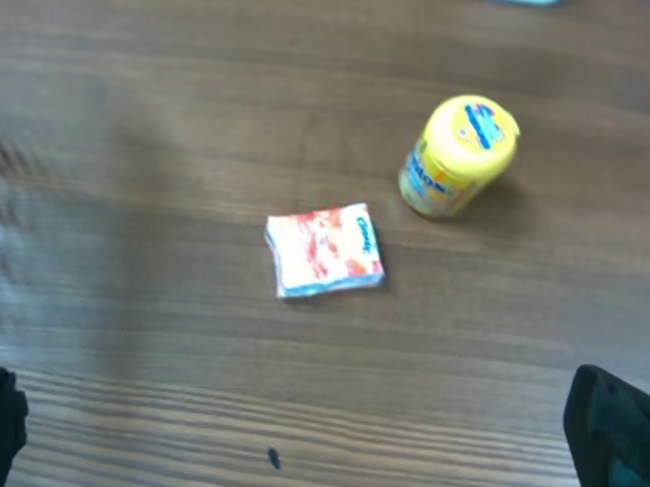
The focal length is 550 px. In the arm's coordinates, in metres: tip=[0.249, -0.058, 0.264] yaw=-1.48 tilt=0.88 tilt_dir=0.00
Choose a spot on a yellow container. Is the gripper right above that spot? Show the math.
Yellow container: pixel (464, 150)
Where the gripper would land: (245, 431)
Offset right in the image ~ 0.126 m
Offset up in the image ~ 0.161 m
Image right, in the arm's axes = (cos(yaw), sin(yaw)) = (cos(-1.48), sin(-1.48)) = (0.091, -0.996)
Image up, in the arm's axes = (-sin(yaw), cos(yaw)) = (0.996, 0.091)
Move = offset right * image right + offset up * image up = 0.126 * (0.091, -0.996) + 0.161 * (0.996, 0.091) = (0.172, -0.111) m
Goal = tip + move = (0.249, -0.058) + (0.172, -0.111) = (0.421, -0.169) m
Distance to move = sqrt(0.172**2 + (-0.111)**2) = 0.205 m
Lined up (within 0.02 m)? 0.205 >= 0.02, so no
